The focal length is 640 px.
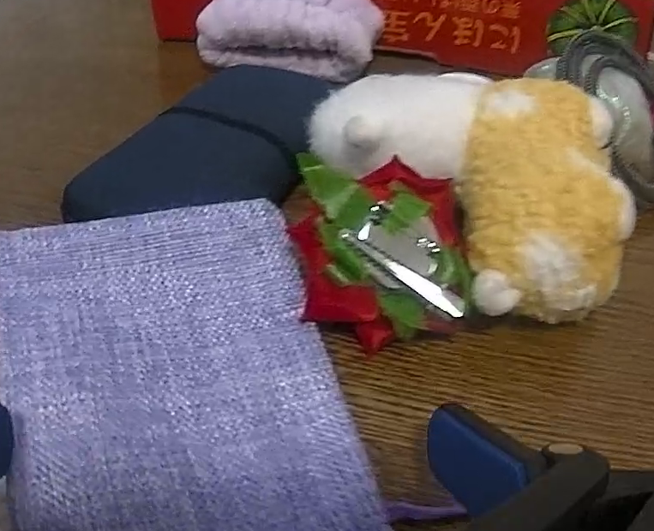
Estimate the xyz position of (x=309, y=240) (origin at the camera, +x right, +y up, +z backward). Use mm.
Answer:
(-6, 8, -200)

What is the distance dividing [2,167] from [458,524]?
0.263 meters

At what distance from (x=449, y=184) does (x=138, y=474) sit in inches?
5.29

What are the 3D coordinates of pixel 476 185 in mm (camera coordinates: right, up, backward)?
(51, 27, -212)

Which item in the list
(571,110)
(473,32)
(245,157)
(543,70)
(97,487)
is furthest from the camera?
(473,32)

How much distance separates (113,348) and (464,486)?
0.352 feet

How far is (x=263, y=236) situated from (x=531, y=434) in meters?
0.108

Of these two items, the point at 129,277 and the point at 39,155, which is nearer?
the point at 129,277

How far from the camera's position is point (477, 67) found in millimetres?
378

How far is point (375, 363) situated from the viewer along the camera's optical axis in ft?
0.659

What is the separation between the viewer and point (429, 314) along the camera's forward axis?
0.196 metres

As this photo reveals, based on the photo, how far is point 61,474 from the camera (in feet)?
0.477

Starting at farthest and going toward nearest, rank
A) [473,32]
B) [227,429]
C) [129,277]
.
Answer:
[473,32], [129,277], [227,429]

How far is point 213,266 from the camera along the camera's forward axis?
20.3 centimetres

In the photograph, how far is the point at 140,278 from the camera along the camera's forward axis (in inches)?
7.62

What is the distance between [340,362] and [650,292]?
13.2 cm

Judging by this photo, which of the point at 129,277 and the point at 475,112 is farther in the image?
the point at 475,112

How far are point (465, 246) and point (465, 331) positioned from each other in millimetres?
29

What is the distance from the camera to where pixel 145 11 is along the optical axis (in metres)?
0.467

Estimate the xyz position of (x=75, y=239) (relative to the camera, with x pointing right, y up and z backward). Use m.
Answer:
(-0.081, 0.008, -0.193)

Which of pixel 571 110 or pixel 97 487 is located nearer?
pixel 97 487

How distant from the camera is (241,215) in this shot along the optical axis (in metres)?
0.213

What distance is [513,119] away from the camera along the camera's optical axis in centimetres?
21.7
